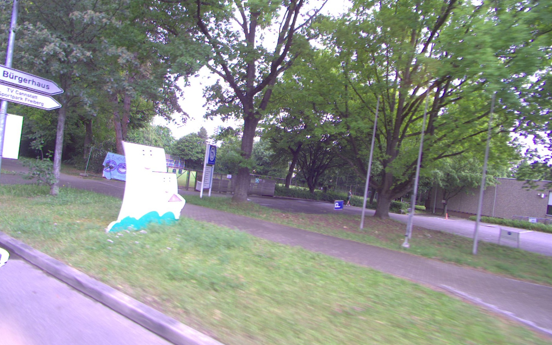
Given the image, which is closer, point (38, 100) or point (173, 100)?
point (38, 100)

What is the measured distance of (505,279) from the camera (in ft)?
24.3

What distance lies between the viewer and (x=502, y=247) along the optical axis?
12730mm

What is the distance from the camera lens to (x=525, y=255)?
11.5 meters

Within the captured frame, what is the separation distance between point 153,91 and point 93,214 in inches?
170

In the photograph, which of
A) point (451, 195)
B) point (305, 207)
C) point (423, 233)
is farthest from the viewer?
point (451, 195)

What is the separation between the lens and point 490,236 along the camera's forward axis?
1754cm

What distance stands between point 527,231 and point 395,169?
18377mm

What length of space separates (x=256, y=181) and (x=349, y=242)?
17.7m

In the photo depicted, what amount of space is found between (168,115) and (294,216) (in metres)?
19.8

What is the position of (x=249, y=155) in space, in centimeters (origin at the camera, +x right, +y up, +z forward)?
(-140, 84, 1496)

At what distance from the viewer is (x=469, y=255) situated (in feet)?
32.7

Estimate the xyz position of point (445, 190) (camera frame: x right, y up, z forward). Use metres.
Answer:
(19.42, -1.94, 32.69)

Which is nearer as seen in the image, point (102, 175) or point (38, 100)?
point (38, 100)

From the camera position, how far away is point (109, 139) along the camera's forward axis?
23787mm

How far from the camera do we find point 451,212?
1257 inches

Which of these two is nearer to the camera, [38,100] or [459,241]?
[38,100]

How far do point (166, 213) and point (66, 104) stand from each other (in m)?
4.98

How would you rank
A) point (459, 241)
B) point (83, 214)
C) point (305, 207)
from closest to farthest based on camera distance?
point (83, 214), point (459, 241), point (305, 207)

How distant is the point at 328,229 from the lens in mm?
11403

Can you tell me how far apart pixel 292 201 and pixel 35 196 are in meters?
19.3

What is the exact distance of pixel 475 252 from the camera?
33.3 feet

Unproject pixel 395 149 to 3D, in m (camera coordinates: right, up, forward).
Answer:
(6.40, 1.16, 15.28)
